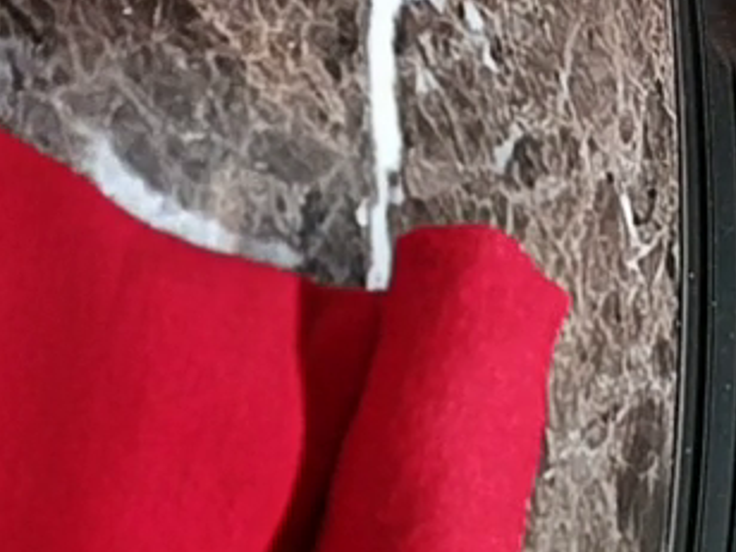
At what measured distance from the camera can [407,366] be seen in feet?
0.270

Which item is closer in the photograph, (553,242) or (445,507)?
(445,507)

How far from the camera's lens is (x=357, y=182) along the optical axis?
4.20 inches

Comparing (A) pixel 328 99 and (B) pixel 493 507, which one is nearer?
(B) pixel 493 507

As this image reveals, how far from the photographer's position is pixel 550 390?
0.136 metres

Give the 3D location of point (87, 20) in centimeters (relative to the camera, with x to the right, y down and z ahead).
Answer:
(-2.9, -2.7, 8.0)

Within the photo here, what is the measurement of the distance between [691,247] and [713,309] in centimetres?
1.9

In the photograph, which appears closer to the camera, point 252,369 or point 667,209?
point 252,369

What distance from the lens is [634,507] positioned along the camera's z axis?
0.513 feet

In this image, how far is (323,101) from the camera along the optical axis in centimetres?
10.4

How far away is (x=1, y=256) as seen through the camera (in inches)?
2.46

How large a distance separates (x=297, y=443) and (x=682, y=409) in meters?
0.120

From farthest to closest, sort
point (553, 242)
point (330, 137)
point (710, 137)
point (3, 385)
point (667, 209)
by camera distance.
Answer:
1. point (710, 137)
2. point (667, 209)
3. point (553, 242)
4. point (330, 137)
5. point (3, 385)

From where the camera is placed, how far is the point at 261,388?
82mm

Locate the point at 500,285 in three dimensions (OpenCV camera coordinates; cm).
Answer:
(1.4, 0.1, 8.6)

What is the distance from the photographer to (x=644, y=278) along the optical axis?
0.541ft

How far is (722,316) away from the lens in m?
0.195

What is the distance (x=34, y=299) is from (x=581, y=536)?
0.367 feet

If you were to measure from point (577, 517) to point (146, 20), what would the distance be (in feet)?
0.359

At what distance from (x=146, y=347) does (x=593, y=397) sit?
0.319 ft

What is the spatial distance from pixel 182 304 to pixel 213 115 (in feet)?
0.084

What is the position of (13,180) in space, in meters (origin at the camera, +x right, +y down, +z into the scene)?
(-0.030, -0.008, 0.064)

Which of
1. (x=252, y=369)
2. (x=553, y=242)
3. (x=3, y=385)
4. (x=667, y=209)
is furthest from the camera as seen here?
(x=667, y=209)
